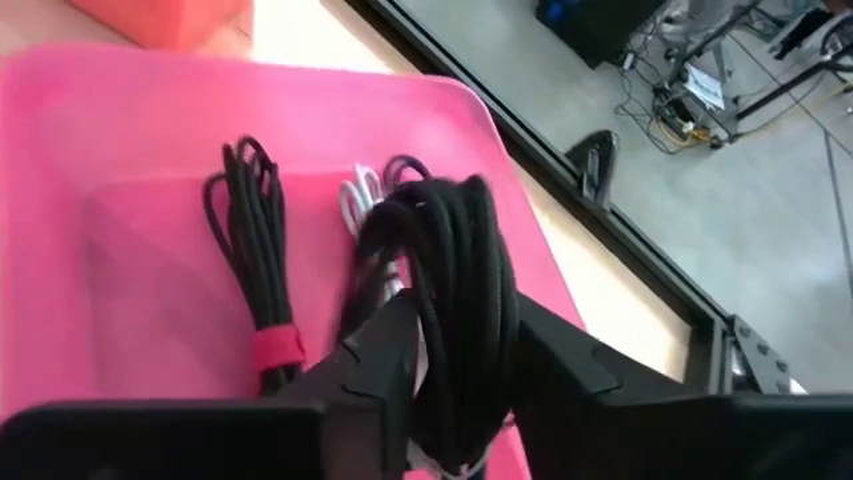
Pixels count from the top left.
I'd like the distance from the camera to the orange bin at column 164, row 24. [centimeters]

About 20.0 cm

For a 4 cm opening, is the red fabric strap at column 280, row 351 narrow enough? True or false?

True

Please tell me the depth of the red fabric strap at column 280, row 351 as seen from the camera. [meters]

About 0.157 m

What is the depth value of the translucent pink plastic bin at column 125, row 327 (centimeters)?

About 16.7 cm

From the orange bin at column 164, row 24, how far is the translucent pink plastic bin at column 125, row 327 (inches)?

About 5.5 in

